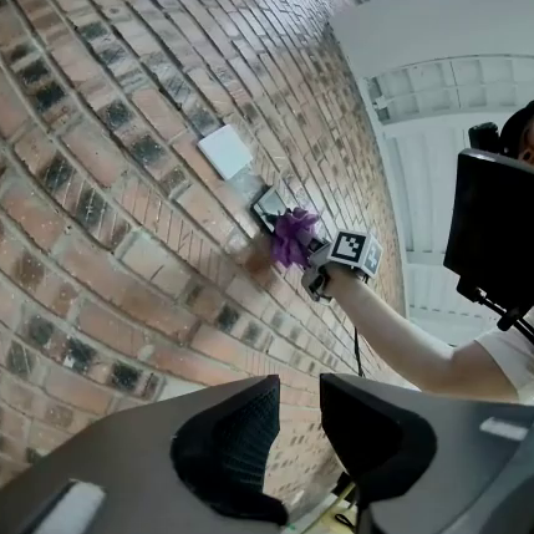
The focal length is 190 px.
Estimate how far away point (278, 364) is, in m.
0.49
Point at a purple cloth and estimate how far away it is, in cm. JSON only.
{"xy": [294, 233], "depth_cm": 44.0}
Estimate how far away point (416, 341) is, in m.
0.27
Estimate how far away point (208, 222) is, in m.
0.32
